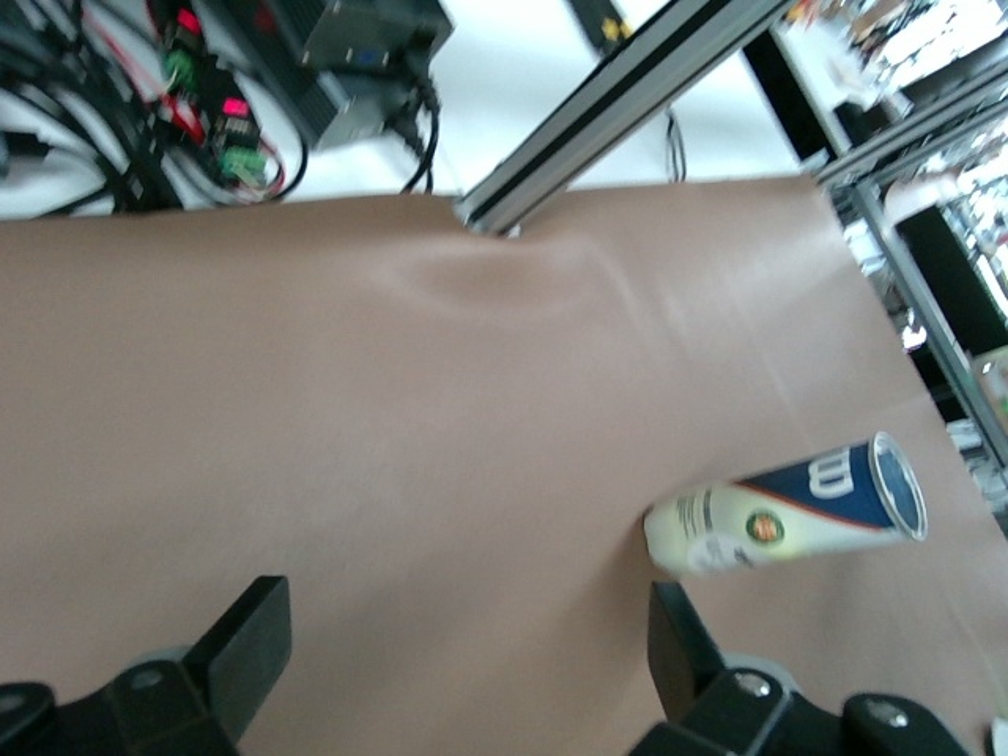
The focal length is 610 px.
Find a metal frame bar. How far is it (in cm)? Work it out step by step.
Location: (630, 103)
Edges: (595, 69), (639, 125)
Size in the image = sqrt((639 - 595)**2 + (125 - 69)**2) = 71 px
Physical size ~ 4.9 cm
Distance from the camera = focal length * physical size / size in the image = 610 * 4.9 / 71 = 42.1 cm
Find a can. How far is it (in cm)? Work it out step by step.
Location: (788, 511)
Edges: (645, 525), (920, 483)
Size in the image = sqrt((920 - 645)**2 + (525 - 483)**2) = 278 px
Physical size ~ 21.9 cm
Distance from the camera = focal length * physical size / size in the image = 610 * 21.9 / 278 = 48.1 cm
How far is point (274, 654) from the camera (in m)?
0.142
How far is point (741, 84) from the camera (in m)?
1.305
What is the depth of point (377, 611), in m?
0.372
